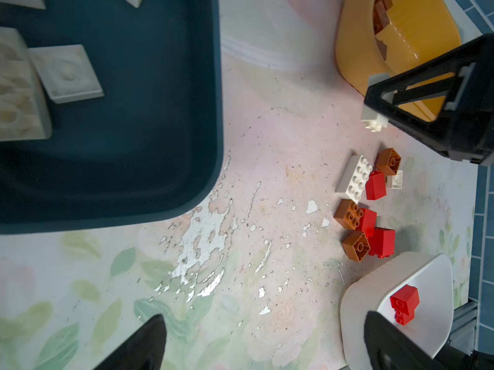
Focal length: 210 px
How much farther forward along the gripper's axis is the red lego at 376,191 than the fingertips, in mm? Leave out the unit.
243
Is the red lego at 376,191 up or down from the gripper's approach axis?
down
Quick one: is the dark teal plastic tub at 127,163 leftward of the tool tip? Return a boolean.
True
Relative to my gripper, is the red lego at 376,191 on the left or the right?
right
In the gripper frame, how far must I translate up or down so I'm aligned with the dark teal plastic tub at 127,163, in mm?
31 up
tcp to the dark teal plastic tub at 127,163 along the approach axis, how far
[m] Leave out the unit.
0.111
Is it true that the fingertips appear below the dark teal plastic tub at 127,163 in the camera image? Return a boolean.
True
